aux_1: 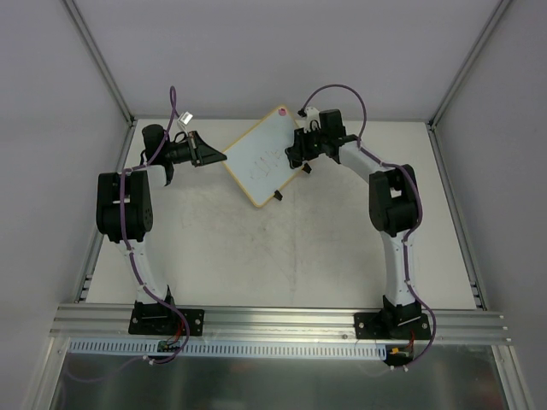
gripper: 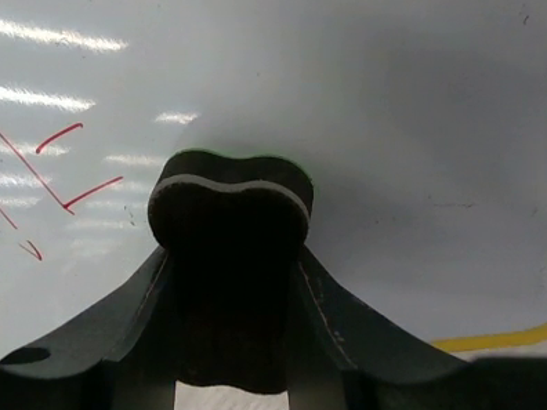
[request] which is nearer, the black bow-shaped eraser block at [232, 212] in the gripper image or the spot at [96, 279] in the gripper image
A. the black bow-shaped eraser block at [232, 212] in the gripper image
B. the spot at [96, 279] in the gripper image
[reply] A
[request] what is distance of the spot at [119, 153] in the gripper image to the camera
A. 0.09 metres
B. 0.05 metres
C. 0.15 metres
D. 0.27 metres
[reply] C
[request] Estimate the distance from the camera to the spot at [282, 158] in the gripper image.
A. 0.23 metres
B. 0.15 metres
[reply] B
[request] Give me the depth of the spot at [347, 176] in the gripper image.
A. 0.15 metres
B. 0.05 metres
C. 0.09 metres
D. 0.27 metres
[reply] A
